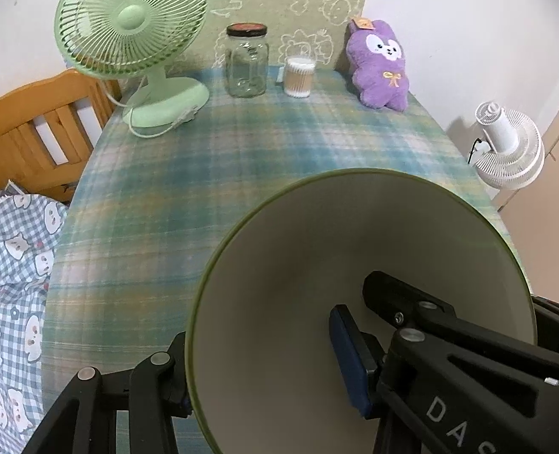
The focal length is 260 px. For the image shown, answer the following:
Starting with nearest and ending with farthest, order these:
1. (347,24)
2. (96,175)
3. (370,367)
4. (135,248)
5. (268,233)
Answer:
(370,367), (268,233), (135,248), (96,175), (347,24)

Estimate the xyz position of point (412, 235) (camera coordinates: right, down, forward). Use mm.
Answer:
(60, 3, 108)

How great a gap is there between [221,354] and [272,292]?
3.4cm

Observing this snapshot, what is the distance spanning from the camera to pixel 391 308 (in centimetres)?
9.5

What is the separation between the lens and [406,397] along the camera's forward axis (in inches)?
1.89

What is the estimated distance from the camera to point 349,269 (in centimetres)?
11.7

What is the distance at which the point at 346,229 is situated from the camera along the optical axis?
0.360 feet

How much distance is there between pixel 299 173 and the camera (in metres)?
0.346

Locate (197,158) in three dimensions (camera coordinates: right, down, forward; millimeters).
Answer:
(-116, -98, 349)

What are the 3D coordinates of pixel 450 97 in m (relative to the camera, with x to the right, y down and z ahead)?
(0.538, -0.414, 0.619)

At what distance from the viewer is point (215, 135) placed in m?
0.380

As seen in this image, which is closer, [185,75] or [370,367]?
[370,367]

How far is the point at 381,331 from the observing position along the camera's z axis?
11.3cm

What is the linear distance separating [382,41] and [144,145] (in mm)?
505

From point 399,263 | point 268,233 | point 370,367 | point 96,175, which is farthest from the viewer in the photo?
point 96,175

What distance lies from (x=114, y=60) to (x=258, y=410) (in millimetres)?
392

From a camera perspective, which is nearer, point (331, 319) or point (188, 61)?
point (331, 319)

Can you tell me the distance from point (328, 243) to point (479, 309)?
77 millimetres

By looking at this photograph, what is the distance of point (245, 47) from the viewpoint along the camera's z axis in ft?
1.187

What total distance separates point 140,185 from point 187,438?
30.7 centimetres

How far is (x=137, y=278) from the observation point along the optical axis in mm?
245

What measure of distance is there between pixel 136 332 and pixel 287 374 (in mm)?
192

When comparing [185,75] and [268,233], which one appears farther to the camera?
[185,75]
